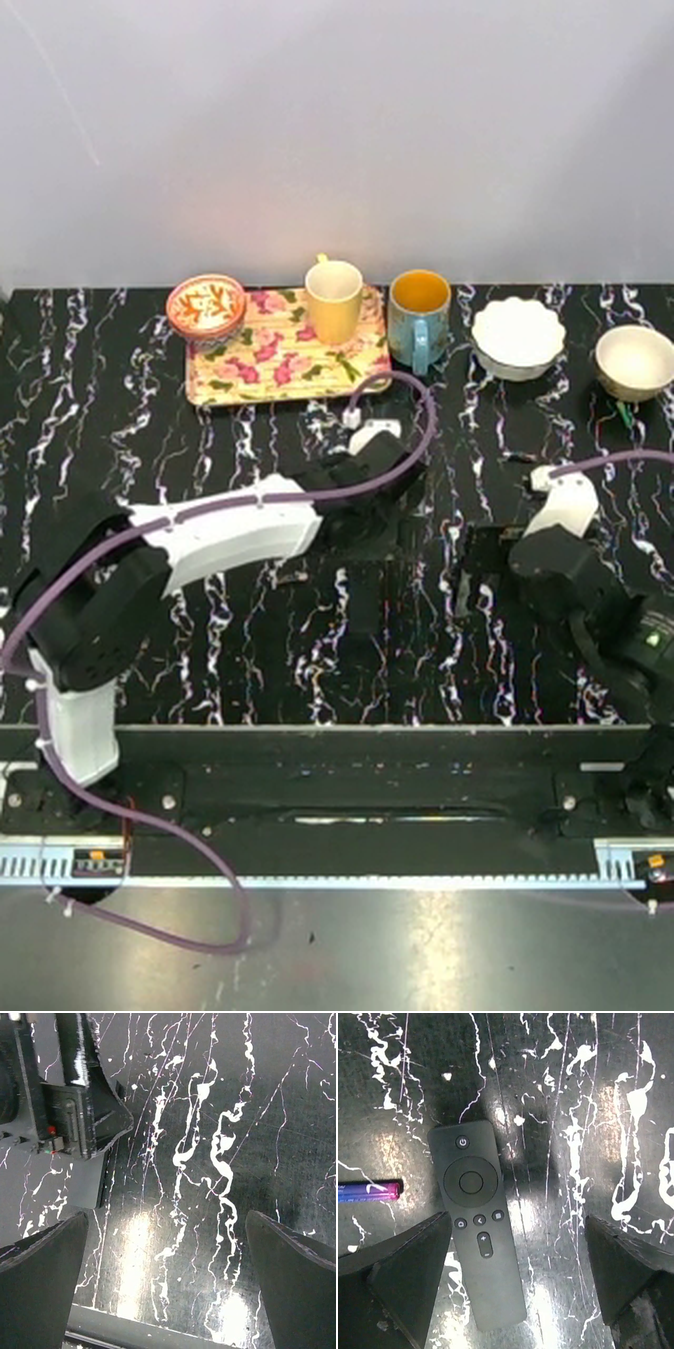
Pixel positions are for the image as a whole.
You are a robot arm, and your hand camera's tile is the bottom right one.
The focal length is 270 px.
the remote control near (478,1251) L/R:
left
